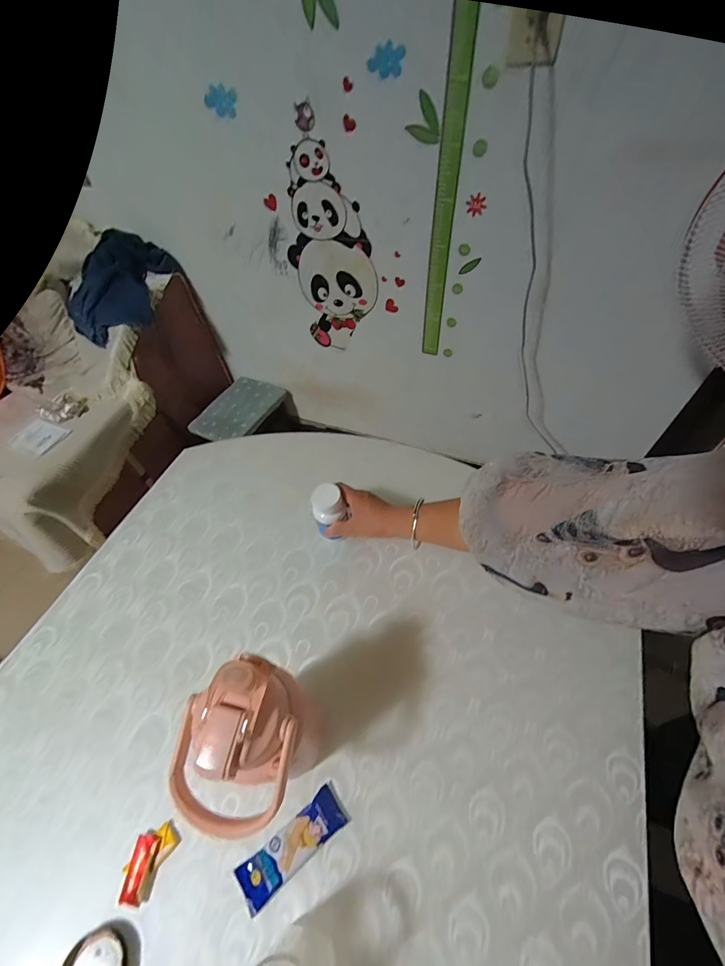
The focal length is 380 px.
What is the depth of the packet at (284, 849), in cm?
41.7
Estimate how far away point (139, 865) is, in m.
0.41
